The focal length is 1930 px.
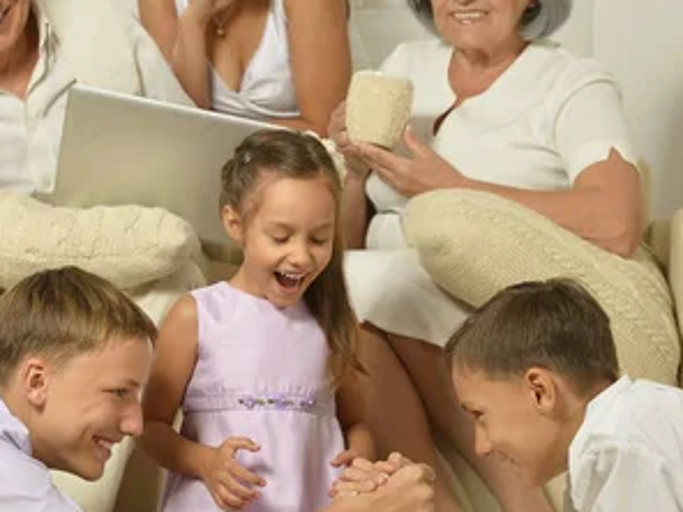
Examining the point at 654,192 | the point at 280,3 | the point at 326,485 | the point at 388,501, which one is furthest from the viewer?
the point at 654,192

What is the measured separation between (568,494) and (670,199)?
2.04 meters

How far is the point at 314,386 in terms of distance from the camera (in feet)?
8.06

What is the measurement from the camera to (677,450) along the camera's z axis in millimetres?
1995

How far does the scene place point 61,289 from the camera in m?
2.15

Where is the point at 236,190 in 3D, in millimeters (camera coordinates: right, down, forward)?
(-133, -83, 2449)

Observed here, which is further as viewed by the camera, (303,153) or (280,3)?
(280,3)

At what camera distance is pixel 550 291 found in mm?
2111

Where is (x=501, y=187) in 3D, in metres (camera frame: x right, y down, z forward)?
(0.24, -0.10, 2.86)

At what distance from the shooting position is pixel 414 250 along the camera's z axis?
275cm

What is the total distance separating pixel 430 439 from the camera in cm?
271

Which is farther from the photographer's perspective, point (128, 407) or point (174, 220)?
point (174, 220)

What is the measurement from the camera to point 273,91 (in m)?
3.31

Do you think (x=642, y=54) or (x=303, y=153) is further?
(x=642, y=54)

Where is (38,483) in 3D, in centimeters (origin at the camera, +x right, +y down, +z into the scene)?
(-31, 23, 197)

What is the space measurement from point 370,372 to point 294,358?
25 cm

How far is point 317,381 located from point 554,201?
0.55 m

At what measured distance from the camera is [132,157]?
8.91ft

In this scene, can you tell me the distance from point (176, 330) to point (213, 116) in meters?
0.39

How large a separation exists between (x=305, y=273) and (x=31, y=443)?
44cm

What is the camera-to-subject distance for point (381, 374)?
269cm

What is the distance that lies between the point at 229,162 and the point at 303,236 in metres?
0.18

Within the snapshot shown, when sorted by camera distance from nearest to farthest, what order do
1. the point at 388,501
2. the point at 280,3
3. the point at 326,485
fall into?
the point at 388,501 → the point at 326,485 → the point at 280,3
